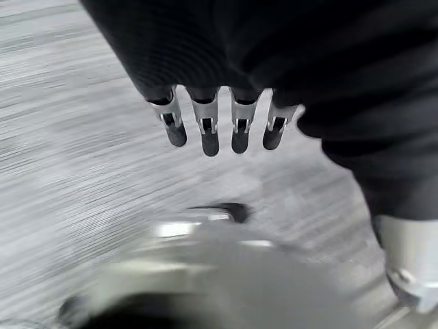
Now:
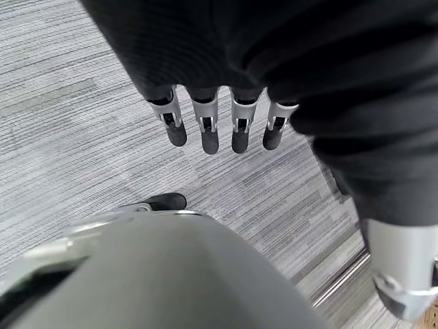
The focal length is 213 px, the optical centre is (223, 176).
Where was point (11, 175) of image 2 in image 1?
[99, 166]
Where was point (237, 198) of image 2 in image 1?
[290, 219]
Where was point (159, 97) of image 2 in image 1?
on the gripper
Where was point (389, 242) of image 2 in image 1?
on the gripper
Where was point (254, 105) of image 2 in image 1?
on the gripper
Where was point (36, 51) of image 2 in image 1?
hidden
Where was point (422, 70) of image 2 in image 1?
on the gripper
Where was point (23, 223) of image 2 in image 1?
[101, 212]
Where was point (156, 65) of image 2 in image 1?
on the gripper
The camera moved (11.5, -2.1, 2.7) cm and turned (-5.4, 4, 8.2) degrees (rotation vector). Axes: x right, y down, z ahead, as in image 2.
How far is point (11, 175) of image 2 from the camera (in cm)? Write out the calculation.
In image 1: (99, 166)
Lens distortion: small
Corrected for the turn = (99, 166) rotated by (5.4, -4, -8.2) degrees = (76, 165)
Parallax in x = 76 - 11 = 65 px
Pixels from centre = 76 - 223 = -147 px
Depth = (focal length * move right - pixels from centre * move ahead) / parallax = (213 * 11.5 - (-147) * 2.7) / 65 = (2449.5 - (-396.9)) / 65 = 2846.4 / 65 = 43.8 cm
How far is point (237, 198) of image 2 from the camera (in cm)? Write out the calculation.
In image 1: (290, 219)
Lens distortion: small
Corrected for the turn = (290, 219) rotated by (5.4, -4, -8.2) degrees = (277, 189)
Parallax in x = 277 - 237 = 40 px
Pixels from centre = 277 - 223 = 54 px
Depth = (focal length * move right - pixels from centre * move ahead) / parallax = (213 * 11.5 - 54 * 2.7) / 40 = (2449.5 - 145.8) / 40 = 2303.7 / 40 = 57.6 cm
